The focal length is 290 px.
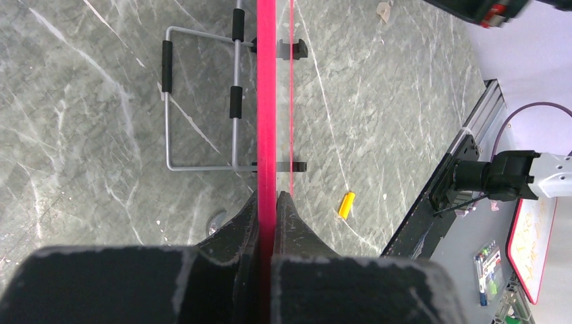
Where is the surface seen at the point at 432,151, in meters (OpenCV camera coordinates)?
(0.295, -0.025, 0.583)

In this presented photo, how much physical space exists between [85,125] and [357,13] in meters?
0.406

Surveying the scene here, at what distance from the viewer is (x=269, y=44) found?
0.293 feet

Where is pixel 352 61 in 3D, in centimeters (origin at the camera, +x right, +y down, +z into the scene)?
(10.5, -15.9, 45.3)

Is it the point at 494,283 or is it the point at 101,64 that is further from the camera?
the point at 494,283

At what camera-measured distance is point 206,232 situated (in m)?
0.340

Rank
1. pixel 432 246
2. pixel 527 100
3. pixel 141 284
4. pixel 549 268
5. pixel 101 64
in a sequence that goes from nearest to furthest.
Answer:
pixel 141 284
pixel 101 64
pixel 432 246
pixel 527 100
pixel 549 268

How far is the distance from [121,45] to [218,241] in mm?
284

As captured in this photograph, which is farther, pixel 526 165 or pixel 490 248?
pixel 490 248

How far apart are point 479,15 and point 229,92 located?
258 mm

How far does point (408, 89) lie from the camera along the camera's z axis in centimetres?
53.2

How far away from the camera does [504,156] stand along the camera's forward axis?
0.532m

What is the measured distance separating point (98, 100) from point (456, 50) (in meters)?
0.666

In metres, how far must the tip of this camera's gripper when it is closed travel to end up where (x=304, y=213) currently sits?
0.276

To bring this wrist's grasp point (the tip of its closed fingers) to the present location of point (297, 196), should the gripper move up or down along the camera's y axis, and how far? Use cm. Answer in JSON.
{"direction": "down", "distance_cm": 2.8}

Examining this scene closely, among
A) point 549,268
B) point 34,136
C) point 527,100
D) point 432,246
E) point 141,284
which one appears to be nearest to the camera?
point 141,284

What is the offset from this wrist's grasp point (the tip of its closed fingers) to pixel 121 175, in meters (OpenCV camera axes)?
(-0.158, -0.005, 0.142)

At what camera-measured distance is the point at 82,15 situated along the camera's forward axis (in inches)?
10.50

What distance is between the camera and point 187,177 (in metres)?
0.326

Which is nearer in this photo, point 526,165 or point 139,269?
point 139,269

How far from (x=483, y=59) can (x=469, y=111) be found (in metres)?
0.137

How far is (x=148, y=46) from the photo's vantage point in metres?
0.298

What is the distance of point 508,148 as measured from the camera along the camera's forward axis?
774 millimetres

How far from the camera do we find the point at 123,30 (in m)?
0.285

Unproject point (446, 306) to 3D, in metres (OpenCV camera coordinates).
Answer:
(0.017, 0.015, 0.031)

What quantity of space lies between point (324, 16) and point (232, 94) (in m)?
0.191

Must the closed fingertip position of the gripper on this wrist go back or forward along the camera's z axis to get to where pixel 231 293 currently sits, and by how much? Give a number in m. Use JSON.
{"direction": "back", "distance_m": 0.098}
